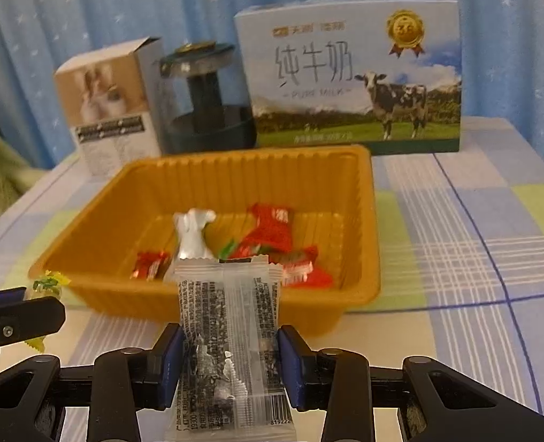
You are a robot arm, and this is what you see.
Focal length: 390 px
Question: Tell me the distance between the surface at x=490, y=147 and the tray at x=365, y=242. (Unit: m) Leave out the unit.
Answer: 0.354

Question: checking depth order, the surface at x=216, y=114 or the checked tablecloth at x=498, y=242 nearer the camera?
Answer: checked tablecloth at x=498, y=242

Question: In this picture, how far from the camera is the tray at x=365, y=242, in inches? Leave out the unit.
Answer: 10.6

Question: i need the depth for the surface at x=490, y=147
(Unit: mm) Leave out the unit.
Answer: 496

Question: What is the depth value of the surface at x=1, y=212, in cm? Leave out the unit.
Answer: 101.9

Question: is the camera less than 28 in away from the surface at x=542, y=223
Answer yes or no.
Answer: Yes

